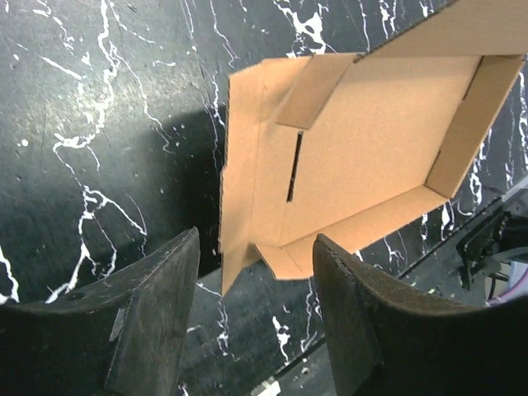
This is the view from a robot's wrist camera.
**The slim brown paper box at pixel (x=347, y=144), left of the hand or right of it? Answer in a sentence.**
From the hand's current position, the slim brown paper box at pixel (x=347, y=144) is to the right.

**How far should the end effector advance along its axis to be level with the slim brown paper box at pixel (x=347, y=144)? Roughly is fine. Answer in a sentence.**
In the gripper's forward direction, the gap from the tips to the slim brown paper box at pixel (x=347, y=144) measures 9 centimeters.

